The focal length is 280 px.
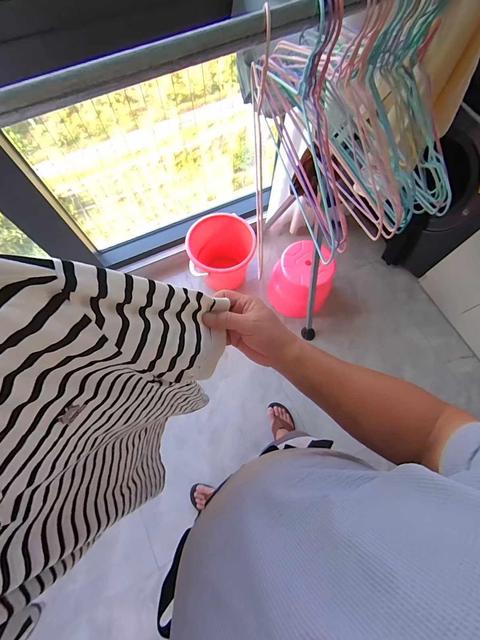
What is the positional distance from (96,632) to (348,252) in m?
2.038

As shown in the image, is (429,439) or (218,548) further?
(429,439)

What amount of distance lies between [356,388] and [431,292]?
1504 millimetres

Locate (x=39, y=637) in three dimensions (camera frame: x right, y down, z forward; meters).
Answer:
(-0.832, 1.319, 1.178)

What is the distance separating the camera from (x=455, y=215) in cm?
125.7

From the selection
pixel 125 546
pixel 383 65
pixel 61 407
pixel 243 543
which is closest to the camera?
pixel 243 543

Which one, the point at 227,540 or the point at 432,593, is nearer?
the point at 432,593

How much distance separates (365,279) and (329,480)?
1.482 meters

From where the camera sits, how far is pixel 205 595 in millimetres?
257

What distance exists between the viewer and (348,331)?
148.1 cm

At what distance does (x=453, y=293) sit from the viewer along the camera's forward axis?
57.32 inches

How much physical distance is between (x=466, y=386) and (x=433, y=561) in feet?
5.489

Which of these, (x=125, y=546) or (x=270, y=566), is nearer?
(x=270, y=566)

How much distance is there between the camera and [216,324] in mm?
382

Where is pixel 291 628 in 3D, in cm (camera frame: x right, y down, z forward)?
(3.3, 19.8, 18.2)

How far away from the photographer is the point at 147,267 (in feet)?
4.969

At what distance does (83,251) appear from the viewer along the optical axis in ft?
4.501

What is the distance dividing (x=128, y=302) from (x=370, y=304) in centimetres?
150.6

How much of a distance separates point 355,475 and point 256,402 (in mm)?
1153

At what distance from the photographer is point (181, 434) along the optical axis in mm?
1351

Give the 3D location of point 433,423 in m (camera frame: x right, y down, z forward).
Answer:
(0.224, 0.120, 0.328)

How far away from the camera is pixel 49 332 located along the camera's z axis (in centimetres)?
22.8

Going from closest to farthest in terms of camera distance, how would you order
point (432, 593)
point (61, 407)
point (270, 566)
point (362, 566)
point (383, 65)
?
point (432, 593) < point (362, 566) < point (270, 566) < point (61, 407) < point (383, 65)
